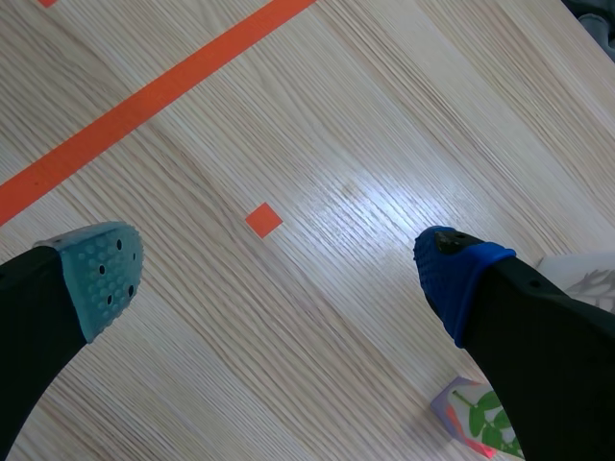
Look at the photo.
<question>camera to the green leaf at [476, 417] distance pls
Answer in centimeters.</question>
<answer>Its depth is about 24.0 cm.</answer>
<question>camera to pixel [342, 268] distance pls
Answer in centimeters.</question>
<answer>Its depth is about 28.0 cm.</answer>
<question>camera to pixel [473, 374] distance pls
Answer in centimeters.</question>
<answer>Its depth is about 29.4 cm.</answer>
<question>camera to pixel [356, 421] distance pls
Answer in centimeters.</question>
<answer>Its depth is about 26.5 cm.</answer>
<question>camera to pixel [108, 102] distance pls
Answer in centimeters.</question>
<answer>Its depth is about 25.4 cm.</answer>
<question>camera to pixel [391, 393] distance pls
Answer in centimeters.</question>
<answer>Its depth is about 27.5 cm.</answer>
